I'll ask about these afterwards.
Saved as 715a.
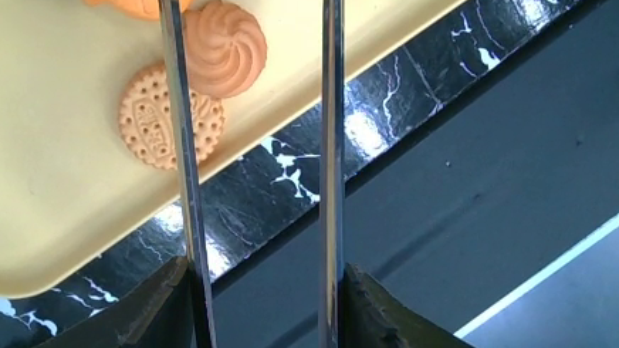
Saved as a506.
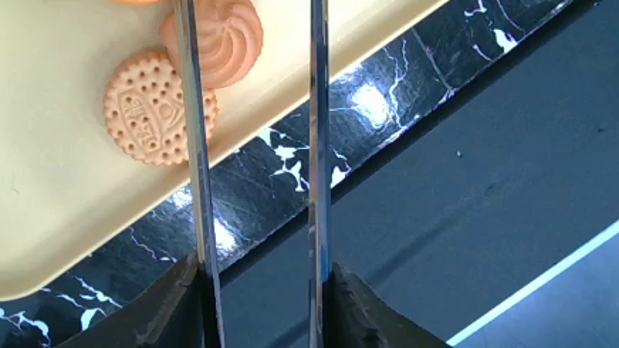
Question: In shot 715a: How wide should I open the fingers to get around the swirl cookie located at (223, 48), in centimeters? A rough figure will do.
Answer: Somewhere near 3 centimetres.

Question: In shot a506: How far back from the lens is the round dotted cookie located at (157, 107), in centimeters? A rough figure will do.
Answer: Close to 23 centimetres.

